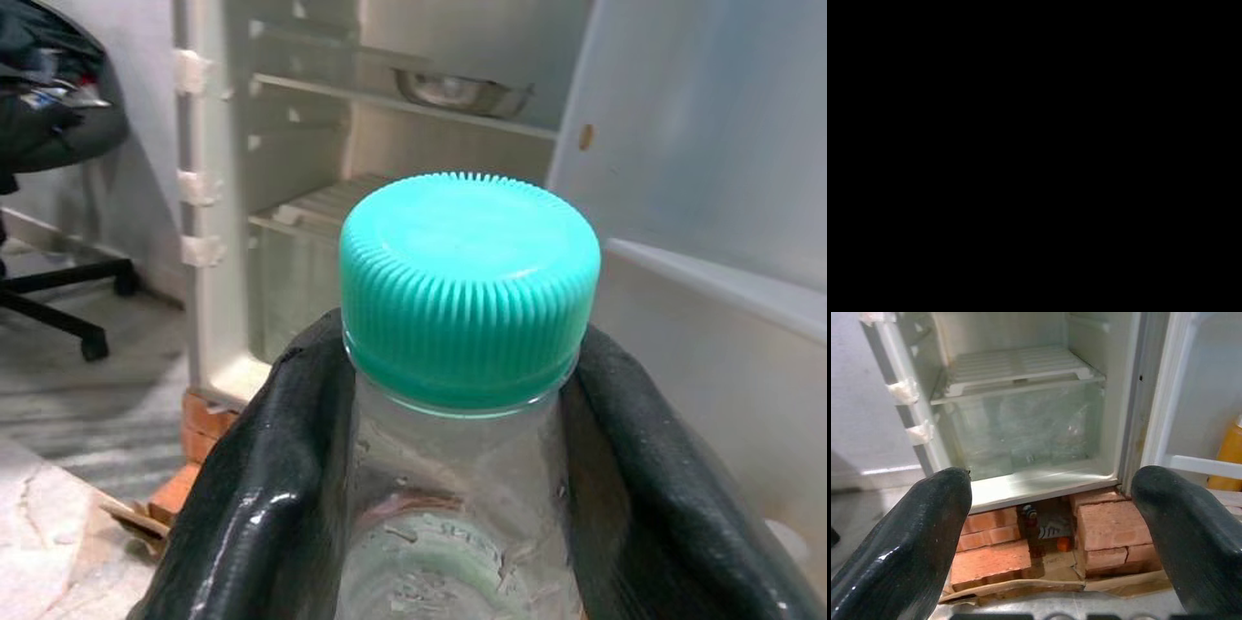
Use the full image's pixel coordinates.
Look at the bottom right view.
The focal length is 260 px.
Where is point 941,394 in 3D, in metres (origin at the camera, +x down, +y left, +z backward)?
(-0.147, 0.198, -0.532)

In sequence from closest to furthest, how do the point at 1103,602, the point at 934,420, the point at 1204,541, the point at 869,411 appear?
the point at 1204,541, the point at 934,420, the point at 1103,602, the point at 869,411

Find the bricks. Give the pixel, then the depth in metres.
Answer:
(1014, 558), 0.672 metres

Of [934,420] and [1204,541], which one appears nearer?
[1204,541]

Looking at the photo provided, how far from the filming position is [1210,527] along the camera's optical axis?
62 mm

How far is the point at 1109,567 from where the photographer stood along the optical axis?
63.2 cm

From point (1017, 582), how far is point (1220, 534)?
0.632 metres

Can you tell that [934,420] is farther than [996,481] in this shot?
No

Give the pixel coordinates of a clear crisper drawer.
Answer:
(1023, 427)

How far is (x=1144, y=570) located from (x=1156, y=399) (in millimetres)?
435

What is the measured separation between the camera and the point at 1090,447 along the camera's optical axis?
681mm

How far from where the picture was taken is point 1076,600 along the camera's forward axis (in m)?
0.648

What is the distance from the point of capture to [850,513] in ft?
3.037

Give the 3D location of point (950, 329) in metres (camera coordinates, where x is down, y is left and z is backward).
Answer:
(-0.356, 0.226, -0.673)

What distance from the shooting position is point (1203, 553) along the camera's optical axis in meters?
0.065

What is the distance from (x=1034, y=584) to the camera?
641mm

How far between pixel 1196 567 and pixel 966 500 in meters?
0.074

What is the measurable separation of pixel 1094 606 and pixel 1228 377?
551 millimetres

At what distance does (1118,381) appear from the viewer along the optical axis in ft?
1.718
